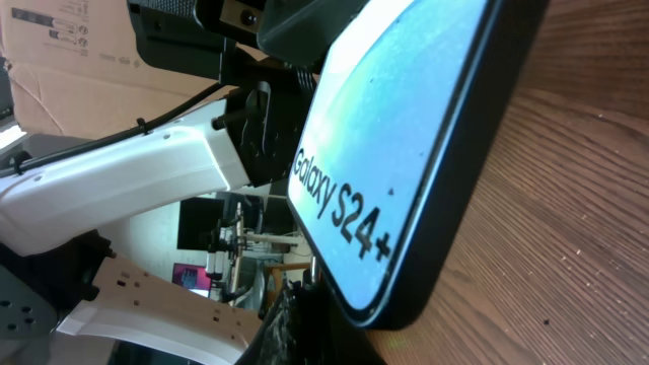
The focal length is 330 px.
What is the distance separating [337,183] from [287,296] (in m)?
0.031

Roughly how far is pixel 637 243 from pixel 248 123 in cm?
23.4

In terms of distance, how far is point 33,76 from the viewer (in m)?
0.699

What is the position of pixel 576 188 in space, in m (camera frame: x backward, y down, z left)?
(-0.210, 0.005, -0.165)

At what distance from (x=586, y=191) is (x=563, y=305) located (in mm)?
74

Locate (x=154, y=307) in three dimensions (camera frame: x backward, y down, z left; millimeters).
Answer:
(-322, 126, 165)

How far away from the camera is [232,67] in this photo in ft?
0.710

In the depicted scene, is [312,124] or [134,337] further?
[134,337]

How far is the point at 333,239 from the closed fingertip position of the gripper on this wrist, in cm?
3.8

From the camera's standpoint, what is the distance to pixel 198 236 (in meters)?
3.252

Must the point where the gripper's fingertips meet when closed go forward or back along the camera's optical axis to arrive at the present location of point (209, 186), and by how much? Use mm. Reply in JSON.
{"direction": "forward", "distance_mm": 146}

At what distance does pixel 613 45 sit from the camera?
7.93 inches

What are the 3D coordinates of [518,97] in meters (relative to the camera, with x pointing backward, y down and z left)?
(-0.262, -0.067, -0.159)

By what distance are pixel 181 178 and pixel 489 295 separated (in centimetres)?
25.5

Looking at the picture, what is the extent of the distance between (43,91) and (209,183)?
742 mm

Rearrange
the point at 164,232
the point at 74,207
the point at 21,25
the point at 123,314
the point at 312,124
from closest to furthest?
the point at 312,124 < the point at 74,207 < the point at 123,314 < the point at 21,25 < the point at 164,232

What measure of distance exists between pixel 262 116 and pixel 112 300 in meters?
0.228

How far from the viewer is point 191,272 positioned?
11.537ft

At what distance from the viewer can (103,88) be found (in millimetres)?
744

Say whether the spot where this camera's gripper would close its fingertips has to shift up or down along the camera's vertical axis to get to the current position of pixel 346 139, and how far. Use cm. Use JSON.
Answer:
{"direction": "up", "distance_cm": 4.4}

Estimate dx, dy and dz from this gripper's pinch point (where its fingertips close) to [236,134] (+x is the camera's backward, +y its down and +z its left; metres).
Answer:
(-0.128, -0.066, 0.057)

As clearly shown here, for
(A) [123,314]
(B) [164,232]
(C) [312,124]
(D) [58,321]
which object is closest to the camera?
(C) [312,124]

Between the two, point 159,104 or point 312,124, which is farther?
point 159,104

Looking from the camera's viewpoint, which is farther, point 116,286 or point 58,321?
point 116,286

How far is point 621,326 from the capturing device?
17.8cm

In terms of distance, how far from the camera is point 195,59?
205mm

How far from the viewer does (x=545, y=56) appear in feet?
0.801
